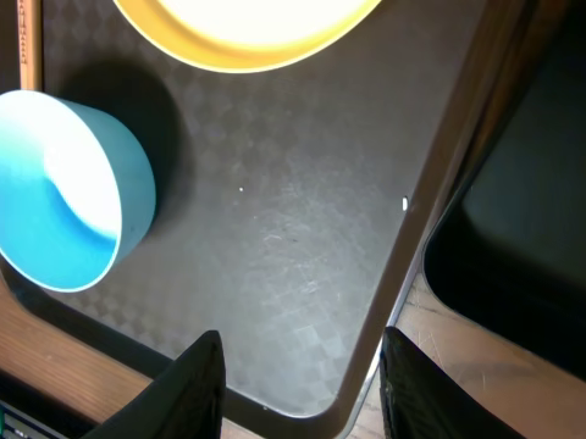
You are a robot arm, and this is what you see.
### Should the jaws be shifted right to match up with the black tray at column 532, row 268?
a: No
b: Yes
b

### how much further forward from fingertips to the black tray at column 532, row 268
a: 15 cm
b: 10 cm
b

